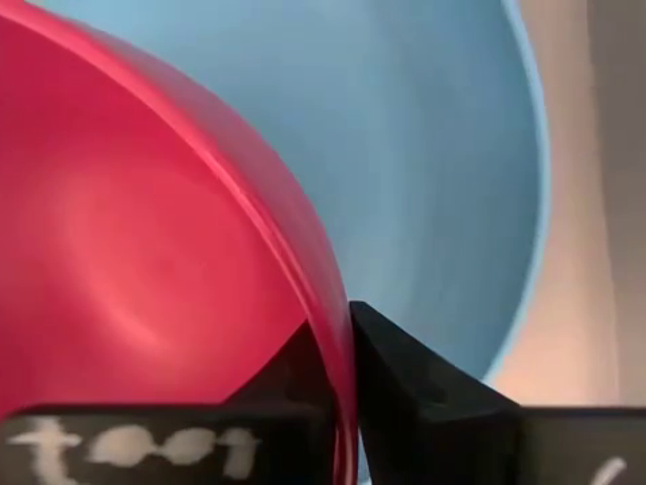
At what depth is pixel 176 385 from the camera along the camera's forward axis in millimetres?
134

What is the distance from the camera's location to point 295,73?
14.5 cm

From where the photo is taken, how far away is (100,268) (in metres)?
0.13

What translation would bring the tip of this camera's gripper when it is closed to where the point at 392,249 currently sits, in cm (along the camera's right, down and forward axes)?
(1.9, -1.7, 4.8)

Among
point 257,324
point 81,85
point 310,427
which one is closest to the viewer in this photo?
point 310,427

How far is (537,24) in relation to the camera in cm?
13.0

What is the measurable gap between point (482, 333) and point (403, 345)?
0.08m

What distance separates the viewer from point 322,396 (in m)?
0.06

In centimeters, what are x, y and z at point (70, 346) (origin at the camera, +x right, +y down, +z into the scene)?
(-7.9, 3.3, 13.3)

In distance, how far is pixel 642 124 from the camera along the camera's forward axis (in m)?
0.13

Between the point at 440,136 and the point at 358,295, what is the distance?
6.4cm

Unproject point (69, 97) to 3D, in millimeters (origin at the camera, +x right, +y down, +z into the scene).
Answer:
(-62, -36, 104)

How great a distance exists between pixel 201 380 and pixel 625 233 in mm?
144

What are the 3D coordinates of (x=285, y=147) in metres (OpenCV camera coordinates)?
(-0.013, -0.033, 0.154)

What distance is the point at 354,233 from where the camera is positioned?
0.520 feet

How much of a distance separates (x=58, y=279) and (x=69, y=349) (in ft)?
0.07

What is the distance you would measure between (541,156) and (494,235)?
2.7 cm

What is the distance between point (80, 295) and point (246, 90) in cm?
8.7

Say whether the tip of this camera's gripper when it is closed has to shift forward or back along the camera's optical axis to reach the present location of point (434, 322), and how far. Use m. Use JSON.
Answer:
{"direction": "forward", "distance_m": 0.047}

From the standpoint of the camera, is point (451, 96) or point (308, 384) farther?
point (451, 96)

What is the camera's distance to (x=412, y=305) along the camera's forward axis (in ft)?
0.52

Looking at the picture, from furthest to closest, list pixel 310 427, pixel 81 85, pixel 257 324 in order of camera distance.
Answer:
pixel 257 324 > pixel 81 85 > pixel 310 427

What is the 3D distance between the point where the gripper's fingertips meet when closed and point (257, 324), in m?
0.03

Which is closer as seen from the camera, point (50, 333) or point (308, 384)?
point (308, 384)

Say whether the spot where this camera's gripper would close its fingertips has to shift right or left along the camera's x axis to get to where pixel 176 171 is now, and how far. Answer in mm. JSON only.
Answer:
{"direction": "left", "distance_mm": 46}

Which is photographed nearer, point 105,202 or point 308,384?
point 308,384

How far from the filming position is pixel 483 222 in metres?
0.14
